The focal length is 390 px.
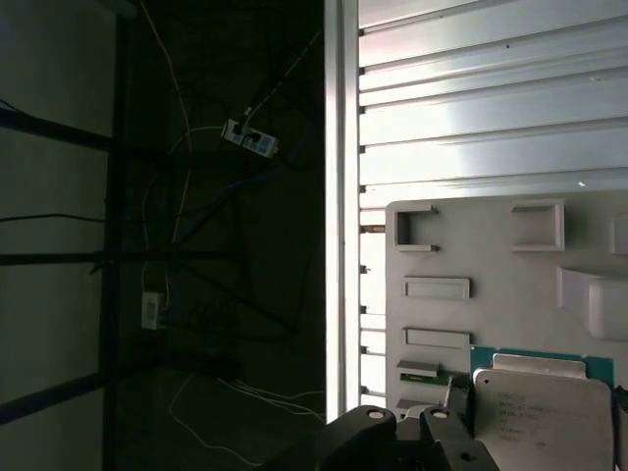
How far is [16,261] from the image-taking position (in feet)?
3.68

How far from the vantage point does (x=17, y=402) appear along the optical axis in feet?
3.94

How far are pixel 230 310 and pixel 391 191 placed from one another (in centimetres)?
106.4

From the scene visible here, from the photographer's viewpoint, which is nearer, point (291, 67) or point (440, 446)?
point (440, 446)

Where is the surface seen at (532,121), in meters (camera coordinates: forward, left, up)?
(0.310, -0.177, 0.098)

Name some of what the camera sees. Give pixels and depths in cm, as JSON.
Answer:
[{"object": "silvery cpu", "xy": [546, 417], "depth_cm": 14.6}]

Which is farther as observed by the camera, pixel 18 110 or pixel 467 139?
pixel 18 110

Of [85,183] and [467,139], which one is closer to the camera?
[467,139]

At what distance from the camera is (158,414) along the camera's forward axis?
1.42 metres

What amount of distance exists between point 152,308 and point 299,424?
0.68m

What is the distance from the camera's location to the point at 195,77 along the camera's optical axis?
1.39m

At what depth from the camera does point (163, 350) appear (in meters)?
1.42

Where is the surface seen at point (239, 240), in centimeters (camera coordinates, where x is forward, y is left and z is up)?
(130.6, 24.2, 0.7)

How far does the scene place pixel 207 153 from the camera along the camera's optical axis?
1.36m

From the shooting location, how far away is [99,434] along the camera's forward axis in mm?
1464

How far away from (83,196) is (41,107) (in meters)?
0.33

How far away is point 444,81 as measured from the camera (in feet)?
1.10

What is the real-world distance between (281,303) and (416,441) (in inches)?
44.94
